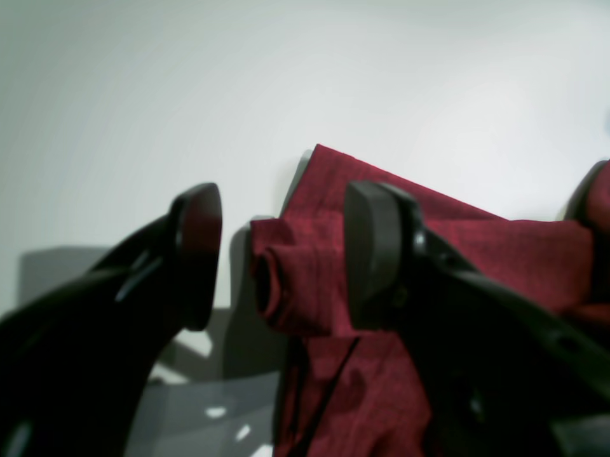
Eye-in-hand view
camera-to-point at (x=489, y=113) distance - 0.25 meters
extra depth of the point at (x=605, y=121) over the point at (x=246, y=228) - 0.10 meters
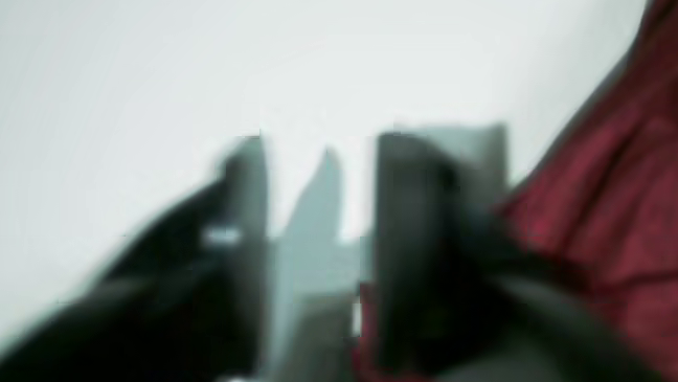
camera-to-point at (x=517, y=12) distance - 0.17 meters
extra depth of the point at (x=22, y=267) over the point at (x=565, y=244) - 0.07 meters
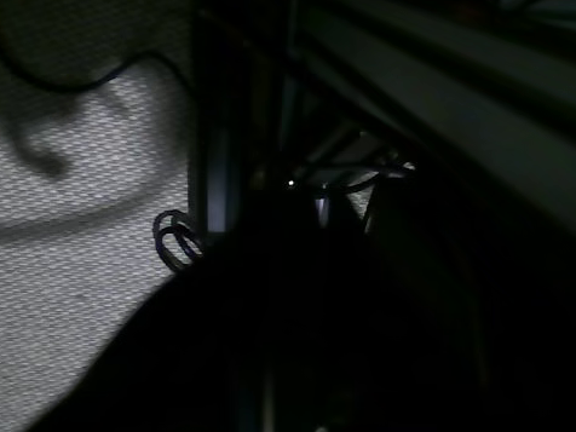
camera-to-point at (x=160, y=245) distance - 0.60 meters
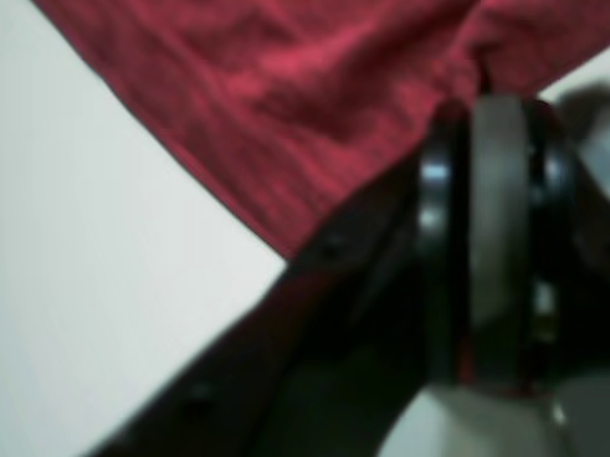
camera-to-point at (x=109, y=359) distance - 0.17 meters
